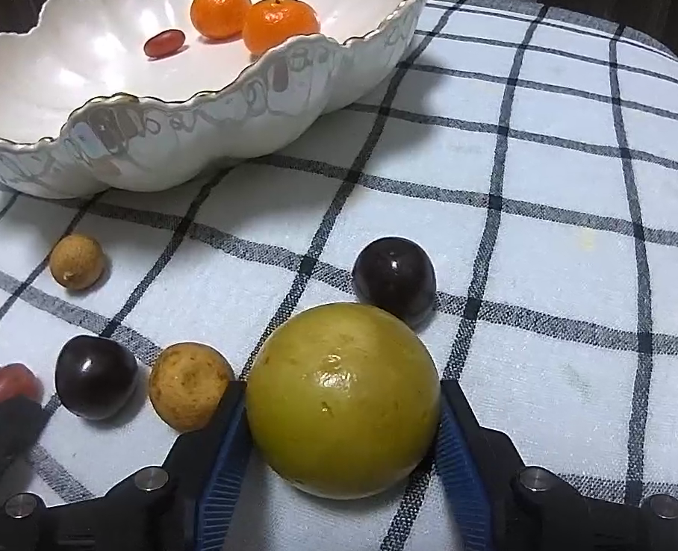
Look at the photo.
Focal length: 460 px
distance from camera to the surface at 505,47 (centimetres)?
26.3 cm
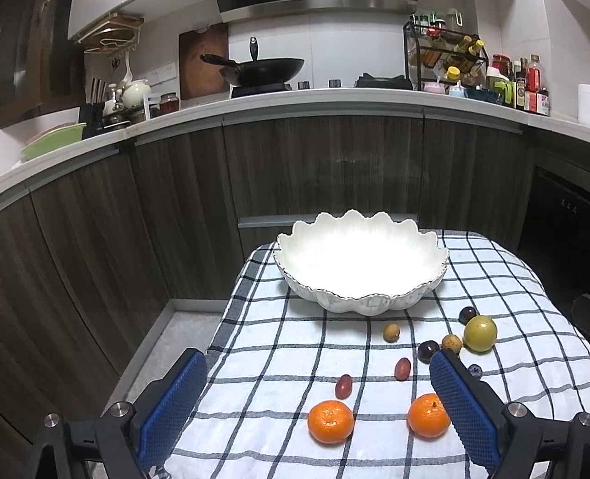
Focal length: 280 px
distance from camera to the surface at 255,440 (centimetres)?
22.8 cm
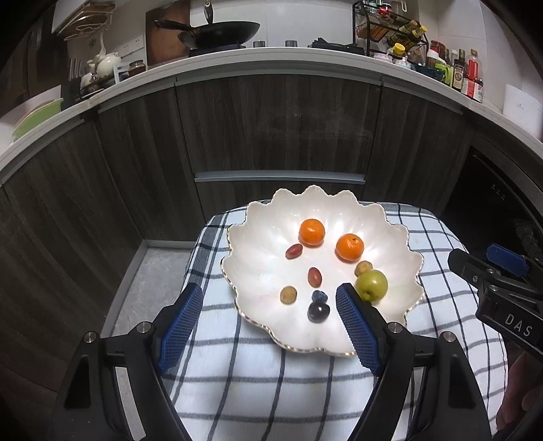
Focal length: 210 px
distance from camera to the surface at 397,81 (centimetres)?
39.3 cm
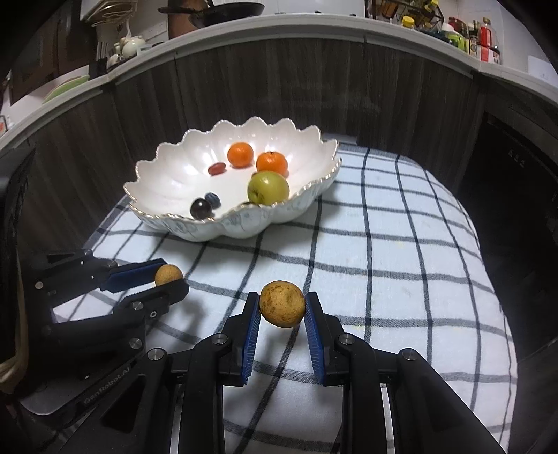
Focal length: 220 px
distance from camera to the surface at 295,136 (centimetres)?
32.4 cm
